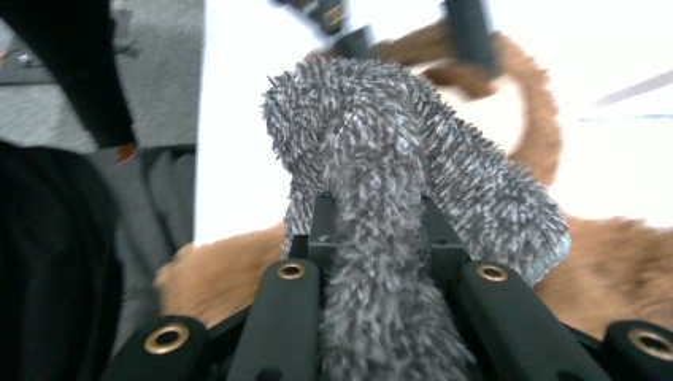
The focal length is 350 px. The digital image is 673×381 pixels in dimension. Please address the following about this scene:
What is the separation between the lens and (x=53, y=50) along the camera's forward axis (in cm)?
33.8

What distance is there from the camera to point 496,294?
0.064 m

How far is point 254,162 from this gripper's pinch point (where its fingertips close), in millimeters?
151

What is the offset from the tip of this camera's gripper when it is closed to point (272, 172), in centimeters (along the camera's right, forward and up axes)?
(-5.4, 13.1, 1.9)

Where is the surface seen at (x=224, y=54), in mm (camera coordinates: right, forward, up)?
(-94, 289, 114)

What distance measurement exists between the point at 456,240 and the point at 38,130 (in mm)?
1291

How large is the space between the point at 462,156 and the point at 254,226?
0.510 ft

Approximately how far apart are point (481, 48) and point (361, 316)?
0.131 m

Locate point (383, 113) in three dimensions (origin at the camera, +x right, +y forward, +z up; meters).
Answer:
(0.013, 0.097, 0.022)

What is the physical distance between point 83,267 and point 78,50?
230mm

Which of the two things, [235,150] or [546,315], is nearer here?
[546,315]

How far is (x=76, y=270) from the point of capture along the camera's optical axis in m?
0.253

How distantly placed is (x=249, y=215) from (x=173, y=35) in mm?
1260

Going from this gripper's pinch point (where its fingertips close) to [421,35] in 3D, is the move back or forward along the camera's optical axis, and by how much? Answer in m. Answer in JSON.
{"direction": "forward", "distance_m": 0.052}

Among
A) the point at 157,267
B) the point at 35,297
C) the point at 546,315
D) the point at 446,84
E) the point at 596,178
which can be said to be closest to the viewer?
the point at 546,315

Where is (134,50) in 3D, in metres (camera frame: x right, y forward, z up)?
(-0.694, 1.176, 0.482)

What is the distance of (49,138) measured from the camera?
3.235 ft

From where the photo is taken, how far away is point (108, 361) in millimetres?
252

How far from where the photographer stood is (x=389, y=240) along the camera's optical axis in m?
0.074

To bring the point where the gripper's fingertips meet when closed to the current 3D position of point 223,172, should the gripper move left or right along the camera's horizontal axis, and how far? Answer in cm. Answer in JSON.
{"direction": "left", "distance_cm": 8.8}

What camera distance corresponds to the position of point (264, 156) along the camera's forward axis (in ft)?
0.815

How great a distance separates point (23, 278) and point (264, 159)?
0.575 ft

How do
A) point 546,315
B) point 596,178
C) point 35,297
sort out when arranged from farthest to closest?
point 596,178, point 35,297, point 546,315

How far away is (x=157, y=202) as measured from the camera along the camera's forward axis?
1.117 feet

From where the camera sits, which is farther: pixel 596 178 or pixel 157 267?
pixel 157 267

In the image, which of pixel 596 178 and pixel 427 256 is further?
pixel 596 178

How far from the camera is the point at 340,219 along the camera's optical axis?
0.081m
